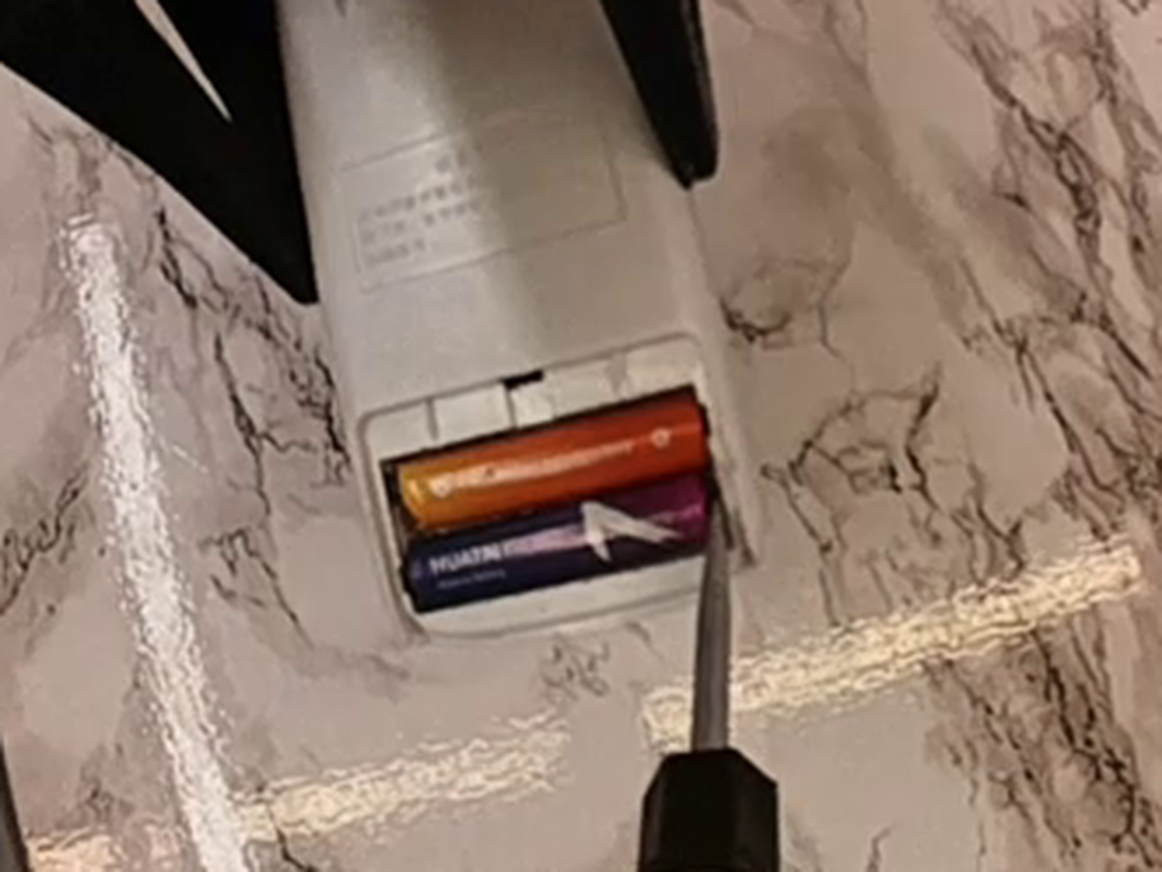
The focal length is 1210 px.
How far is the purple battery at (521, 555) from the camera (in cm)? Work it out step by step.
Physical size ≈ 4.3 cm
Endpoints: (404, 583), (707, 511)
Apparent size = √((707 - 404)² + (583 - 511)²) = 311 px
Depth = focal length · physical size / apparent size = 1210 · 4.3 / 311 = 16.7 cm
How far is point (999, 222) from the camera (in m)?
0.312
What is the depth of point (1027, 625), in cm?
28.4
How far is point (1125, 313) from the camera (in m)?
0.307
